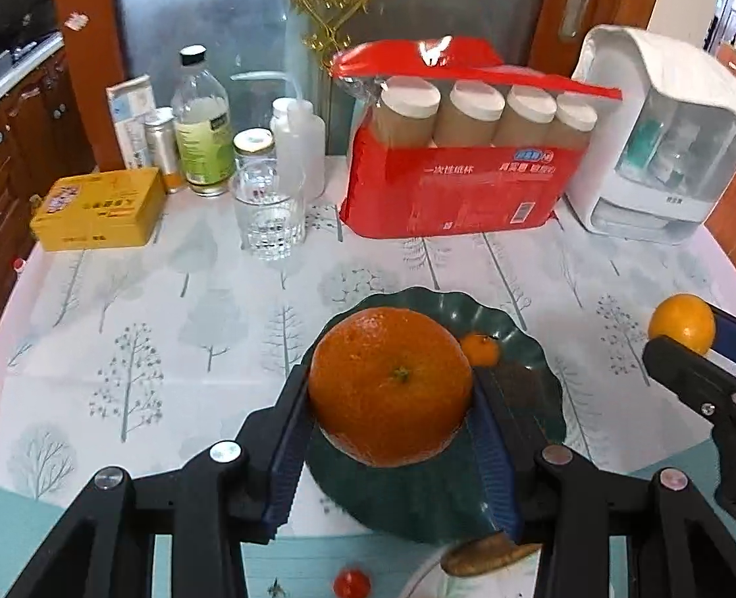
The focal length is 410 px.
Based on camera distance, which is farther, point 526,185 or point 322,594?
point 526,185

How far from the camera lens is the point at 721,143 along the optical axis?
0.373 metres

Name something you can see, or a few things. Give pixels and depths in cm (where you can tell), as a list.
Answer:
- dark green plate [540, 355]: 36.6 cm
- white dispenser [658, 138]: 39.3 cm
- cherry tomato [352, 584]: 24.1 cm
- yellow tin [99, 211]: 41.2 cm
- red cup pack [454, 158]: 37.5 cm
- glass [270, 217]

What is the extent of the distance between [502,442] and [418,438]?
0.025m

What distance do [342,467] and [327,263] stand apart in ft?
0.755

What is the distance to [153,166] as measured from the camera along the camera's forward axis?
0.477 m

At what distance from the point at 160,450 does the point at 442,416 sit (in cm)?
30.6

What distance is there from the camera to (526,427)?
0.090 meters

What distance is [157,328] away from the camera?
38.0 centimetres

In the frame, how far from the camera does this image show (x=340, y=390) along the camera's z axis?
0.333 ft

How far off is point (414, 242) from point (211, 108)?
299 millimetres

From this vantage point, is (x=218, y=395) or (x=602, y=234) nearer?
(x=218, y=395)

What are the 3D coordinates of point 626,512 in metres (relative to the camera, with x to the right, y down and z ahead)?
(0.051, 0.044, 0.061)

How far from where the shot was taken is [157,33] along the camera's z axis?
413 mm

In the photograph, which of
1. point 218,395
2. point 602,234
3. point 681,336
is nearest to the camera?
point 681,336

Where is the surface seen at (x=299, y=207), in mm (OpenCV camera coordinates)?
(-74, -98, 425)

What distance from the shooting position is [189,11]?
0.402 m

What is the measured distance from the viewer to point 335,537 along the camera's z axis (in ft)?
0.925
